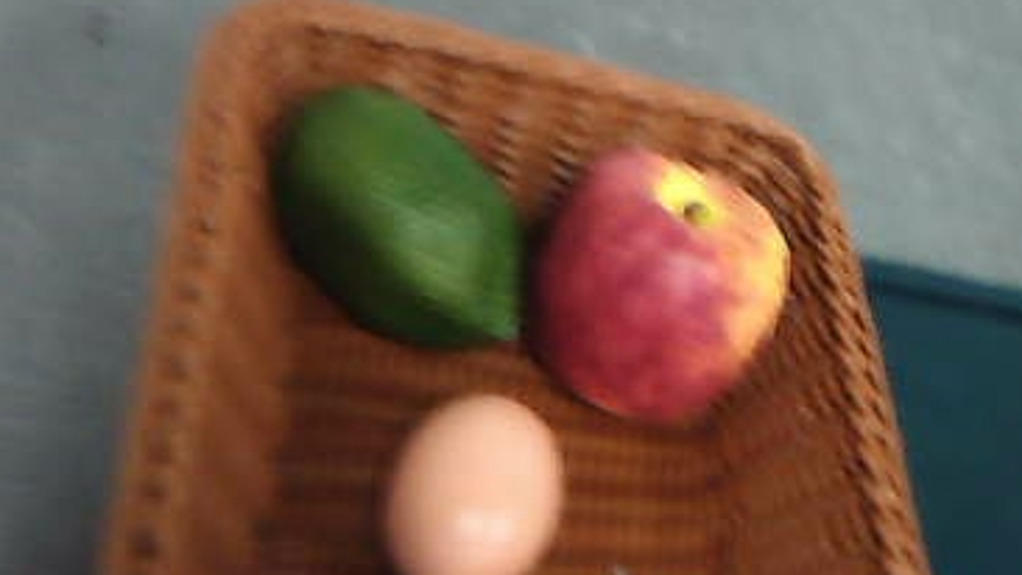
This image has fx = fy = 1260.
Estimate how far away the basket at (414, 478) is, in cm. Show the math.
Real size ≈ 20.3 cm
Edge pixels: (114, 502), (899, 441)
Apparent size = √((899 - 114)² + (502 - 441)²) = 787 px
Distance from the camera = focal length × real size / apparent size = 1260 × 20.3 / 787 = 32.5 cm
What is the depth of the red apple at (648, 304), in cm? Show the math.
Real size ≈ 7.6 cm
Edge pixels: (598, 405), (714, 173)
Apparent size = √((714 - 598)² + (405 - 173)²) = 259 px
Distance from the camera = focal length × real size / apparent size = 1260 × 7.6 / 259 = 37.0 cm
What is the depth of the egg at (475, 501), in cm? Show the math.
Real size ≈ 4.3 cm
Edge pixels: (386, 501), (559, 501)
Apparent size = 559 - 386 = 173 px
Distance from the camera = focal length × real size / apparent size = 1260 × 4.3 / 173 = 31.3 cm
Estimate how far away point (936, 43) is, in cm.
60.8
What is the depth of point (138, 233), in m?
0.372
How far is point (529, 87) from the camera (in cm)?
39.0
